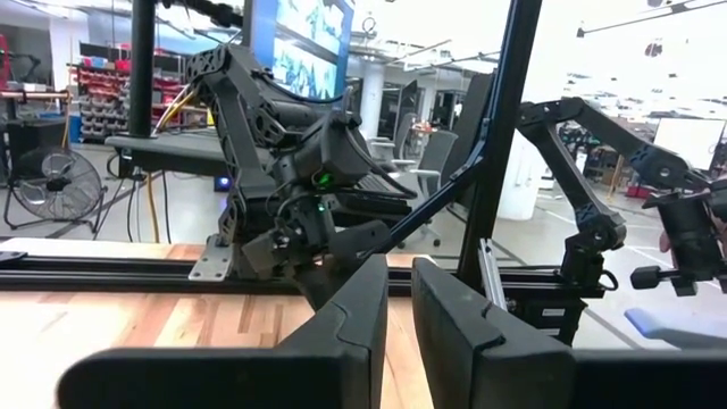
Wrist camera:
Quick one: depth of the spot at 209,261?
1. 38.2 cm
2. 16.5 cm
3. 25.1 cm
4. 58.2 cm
4
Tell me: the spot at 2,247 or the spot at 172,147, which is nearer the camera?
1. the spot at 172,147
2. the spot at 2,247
2
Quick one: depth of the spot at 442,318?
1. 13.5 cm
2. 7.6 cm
2
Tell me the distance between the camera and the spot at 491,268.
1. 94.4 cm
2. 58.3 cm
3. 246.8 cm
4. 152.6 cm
2
